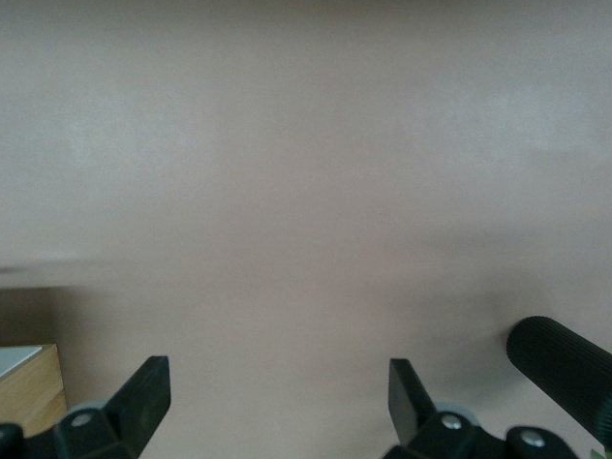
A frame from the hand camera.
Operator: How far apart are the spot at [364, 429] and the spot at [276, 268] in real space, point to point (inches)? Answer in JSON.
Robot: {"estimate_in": 12}
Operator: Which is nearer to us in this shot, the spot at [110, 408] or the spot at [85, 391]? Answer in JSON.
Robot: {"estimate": "spot at [110, 408]"}
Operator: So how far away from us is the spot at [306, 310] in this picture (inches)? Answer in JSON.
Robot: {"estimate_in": 23}
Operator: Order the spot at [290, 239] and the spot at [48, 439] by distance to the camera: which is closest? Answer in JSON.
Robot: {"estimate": "spot at [48, 439]"}
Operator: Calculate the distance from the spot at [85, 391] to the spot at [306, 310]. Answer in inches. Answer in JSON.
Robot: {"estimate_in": 15}
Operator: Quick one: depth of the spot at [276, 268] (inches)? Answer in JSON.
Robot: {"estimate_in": 22}
